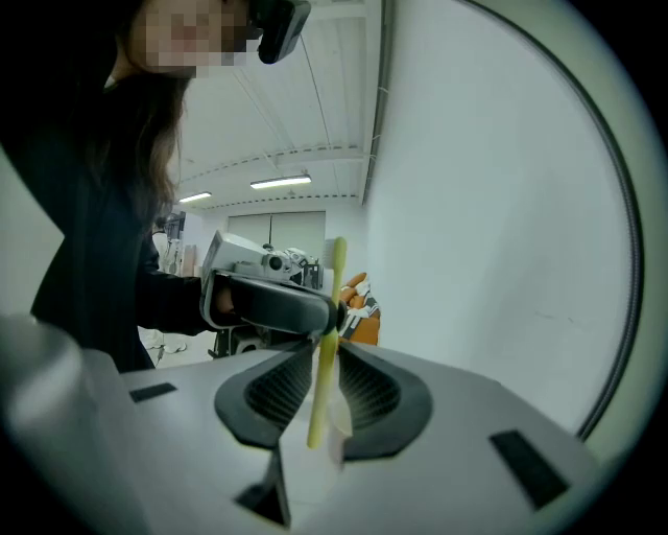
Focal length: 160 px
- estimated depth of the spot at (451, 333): 0.41 m.
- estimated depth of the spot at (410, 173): 0.79 m.
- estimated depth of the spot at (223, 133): 1.54 m.
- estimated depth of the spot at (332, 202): 3.81 m.
